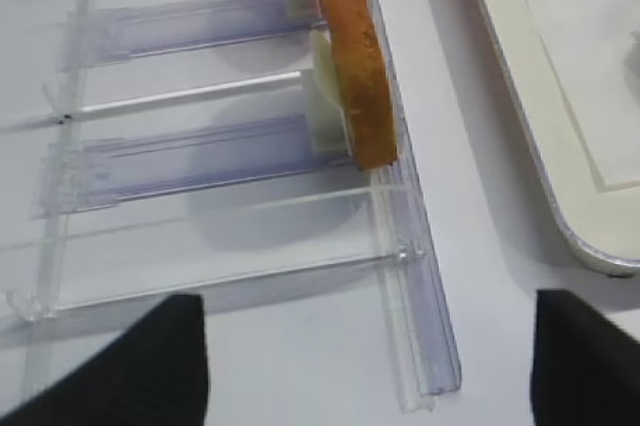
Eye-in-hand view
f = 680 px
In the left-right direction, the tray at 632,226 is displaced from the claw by 12 centimetres to the right.
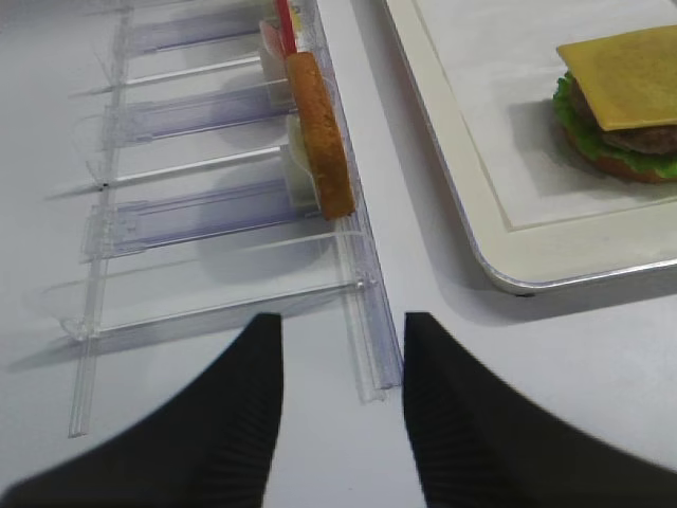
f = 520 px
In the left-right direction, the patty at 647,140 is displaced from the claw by 18 centimetres to the right.
